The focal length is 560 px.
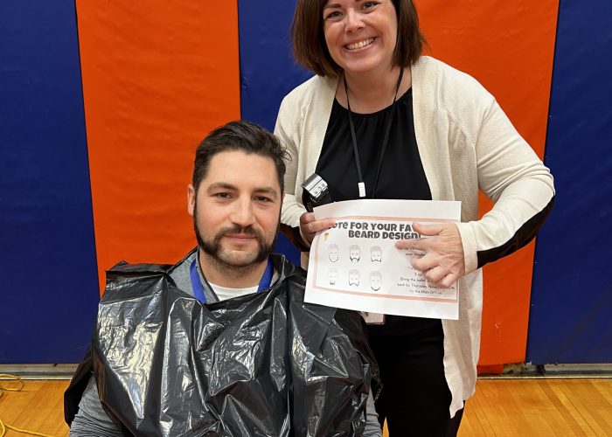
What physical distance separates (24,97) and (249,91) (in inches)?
39.4

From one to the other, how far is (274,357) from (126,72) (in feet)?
5.39

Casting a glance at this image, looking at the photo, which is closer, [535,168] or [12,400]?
[535,168]

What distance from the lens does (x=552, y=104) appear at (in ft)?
7.95

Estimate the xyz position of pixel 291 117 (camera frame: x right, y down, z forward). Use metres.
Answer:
(-0.04, -0.27, 1.50)

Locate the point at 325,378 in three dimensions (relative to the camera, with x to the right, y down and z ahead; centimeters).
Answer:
(4, 35, 120)

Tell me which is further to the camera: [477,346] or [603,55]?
[603,55]

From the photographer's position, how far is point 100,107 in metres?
2.45

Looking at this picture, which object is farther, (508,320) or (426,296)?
(508,320)

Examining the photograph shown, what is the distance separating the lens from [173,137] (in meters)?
2.47

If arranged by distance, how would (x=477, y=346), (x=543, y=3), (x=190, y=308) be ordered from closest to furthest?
(x=190, y=308)
(x=477, y=346)
(x=543, y=3)

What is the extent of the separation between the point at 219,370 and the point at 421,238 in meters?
0.53

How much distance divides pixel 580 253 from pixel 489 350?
630 mm

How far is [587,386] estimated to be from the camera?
106 inches

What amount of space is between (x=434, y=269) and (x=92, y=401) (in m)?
0.81

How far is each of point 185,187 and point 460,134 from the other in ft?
5.04

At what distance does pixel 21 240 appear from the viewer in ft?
8.63

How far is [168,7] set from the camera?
232 centimetres

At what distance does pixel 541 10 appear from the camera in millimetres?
2303

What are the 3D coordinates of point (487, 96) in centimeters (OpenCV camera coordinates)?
(43, -29, 132)

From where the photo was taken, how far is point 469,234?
1189 millimetres

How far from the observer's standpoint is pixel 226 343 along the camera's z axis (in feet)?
4.06

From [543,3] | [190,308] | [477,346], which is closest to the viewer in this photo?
[190,308]
